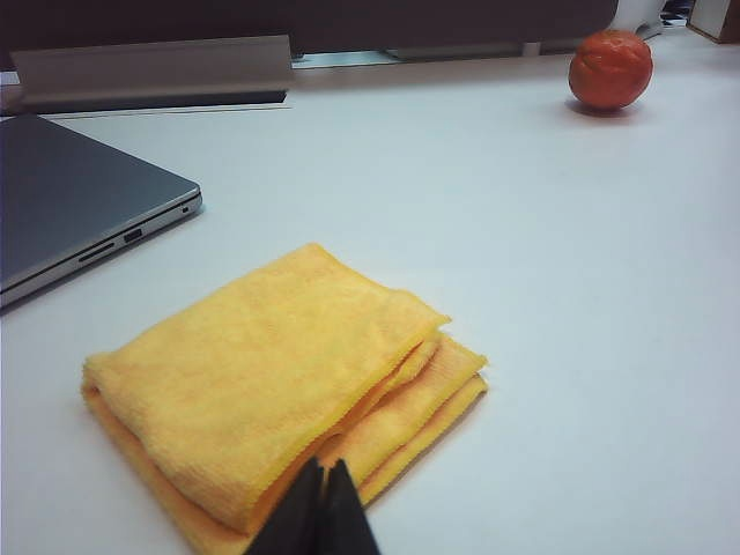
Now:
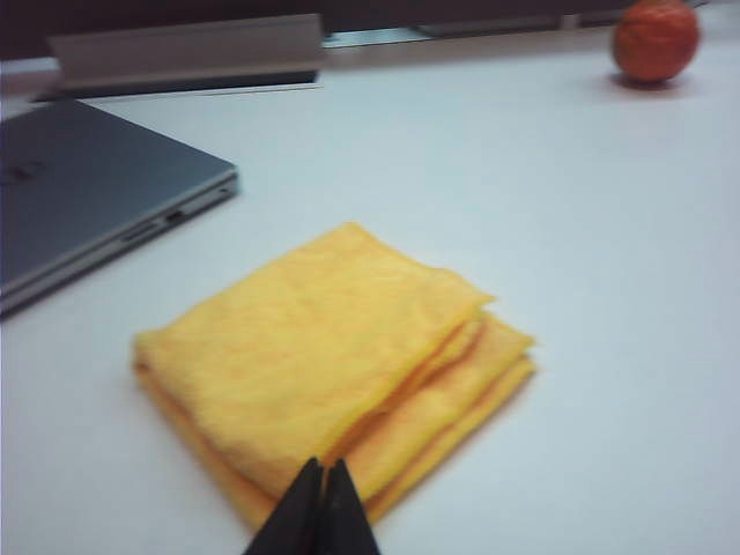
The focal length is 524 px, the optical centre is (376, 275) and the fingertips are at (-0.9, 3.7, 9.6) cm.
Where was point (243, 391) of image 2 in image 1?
[196, 415]
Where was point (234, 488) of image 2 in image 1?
[182, 515]
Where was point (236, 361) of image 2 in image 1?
[190, 384]
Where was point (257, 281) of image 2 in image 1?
[215, 302]
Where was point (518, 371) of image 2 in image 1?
[470, 391]
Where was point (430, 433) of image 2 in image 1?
[383, 453]
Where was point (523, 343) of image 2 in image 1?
[475, 363]
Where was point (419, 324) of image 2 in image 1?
[376, 345]
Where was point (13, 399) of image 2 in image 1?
out of view
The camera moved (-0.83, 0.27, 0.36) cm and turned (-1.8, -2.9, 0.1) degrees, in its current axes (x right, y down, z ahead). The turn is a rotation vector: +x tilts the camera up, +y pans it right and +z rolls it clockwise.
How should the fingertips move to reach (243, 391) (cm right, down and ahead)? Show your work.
Match in image 1: (196, 415)
Lens distortion: small
Corrected for the turn = (196, 415) rotated by (1.8, 2.9, -0.1) degrees = (227, 396)
Disparity in x = 227 − 243 = -16 px
Pixels from centre = 227 − 376 = -149 px
Depth = (focal length × move right − pixels from centre × move ahead) / disparity = (524 × (-0.83) − (-149) × 0.36) / (-16) = (-434.92 − (-53.64)) / (-16) = -381.28 / (-16) = 23.8 cm
Right of the camera = (x − centre x) × depth / focal length = (243 − 376) × 23.8 / 524 = -6.0 cm
Down from the camera = (y − centre y) × depth / focal length = (391 − 275) × 23.8 / 524 = 5.3 cm
From the fingertips = (right, down, depth) − fingertips = (-6.0, 5.3, 23.8) − (-0.9, 3.7, 9.6) = (-5.1, 1.6, 14.2) cm
Would closing now pinch that exact spot? no
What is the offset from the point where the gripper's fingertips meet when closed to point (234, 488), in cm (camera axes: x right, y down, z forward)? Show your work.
Match in image 1: (182, 515)
Lens distortion: small, but there's too little parallax to triangulate reliably
Estimated depth ≈ 21.6 cm
Right of the camera = (x − centre x) × depth / focal length = (234 − 376) × 21.6 / 524 = -5.9 cm
Down from the camera = (y − centre y) × depth / focal length = (488 − 275) × 21.6 / 524 = 8.8 cm
From the fingertips = (right, down, depth) − fingertips = (-5.9, 8.8, 21.6) − (-0.9, 3.7, 9.6) = (-5.0, 5.1, 12.0) cm
Would closing now pinch that exact spot? no
